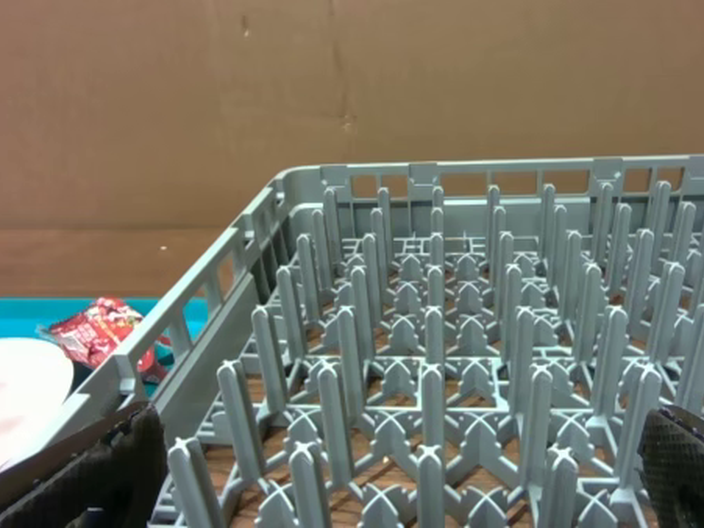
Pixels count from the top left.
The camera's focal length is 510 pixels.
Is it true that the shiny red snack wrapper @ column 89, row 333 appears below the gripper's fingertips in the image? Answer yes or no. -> no
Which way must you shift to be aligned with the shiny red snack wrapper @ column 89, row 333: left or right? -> left
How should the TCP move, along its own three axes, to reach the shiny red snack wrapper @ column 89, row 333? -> 25.6 cm left / 16.4 cm down / 26.8 cm forward
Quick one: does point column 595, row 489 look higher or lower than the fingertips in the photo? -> lower
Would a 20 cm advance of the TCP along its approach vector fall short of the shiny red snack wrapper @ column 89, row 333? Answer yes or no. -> yes
